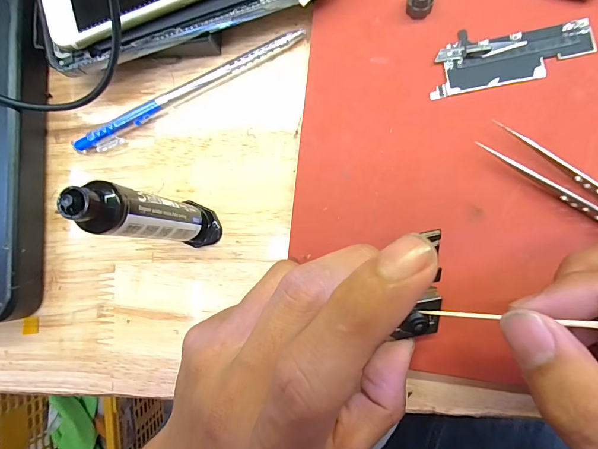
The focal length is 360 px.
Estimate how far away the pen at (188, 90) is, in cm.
19.4
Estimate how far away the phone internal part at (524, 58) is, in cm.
16.9
